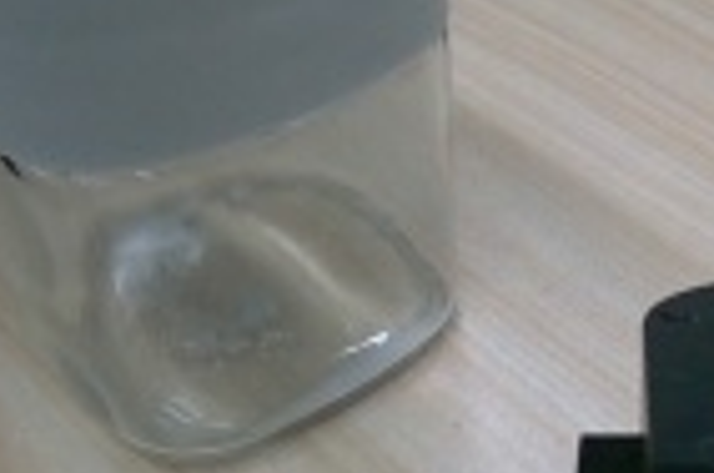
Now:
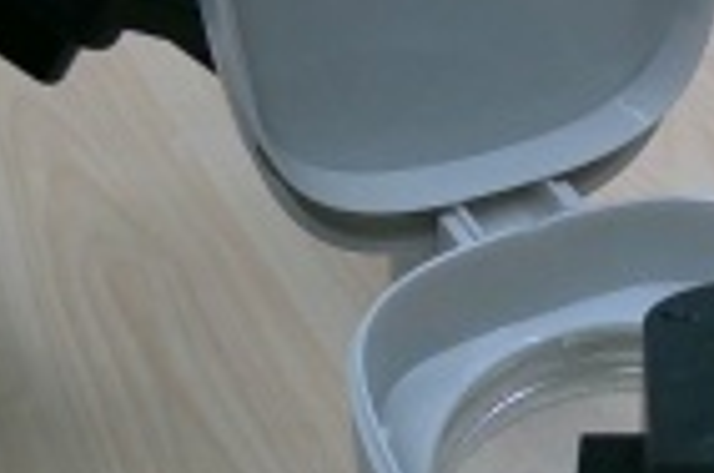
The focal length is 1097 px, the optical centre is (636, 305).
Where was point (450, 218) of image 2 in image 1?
moved
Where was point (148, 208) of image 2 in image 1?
out of view
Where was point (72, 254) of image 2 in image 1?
out of view
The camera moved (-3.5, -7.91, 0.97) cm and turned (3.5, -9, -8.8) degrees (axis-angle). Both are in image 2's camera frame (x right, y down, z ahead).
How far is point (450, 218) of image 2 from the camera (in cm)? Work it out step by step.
In image 1: it moved, so can't triangulate
Depth: about 17.1 cm
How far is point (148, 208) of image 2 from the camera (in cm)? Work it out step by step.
In image 1: out of view, so can't triangulate
Depth: about 31.8 cm
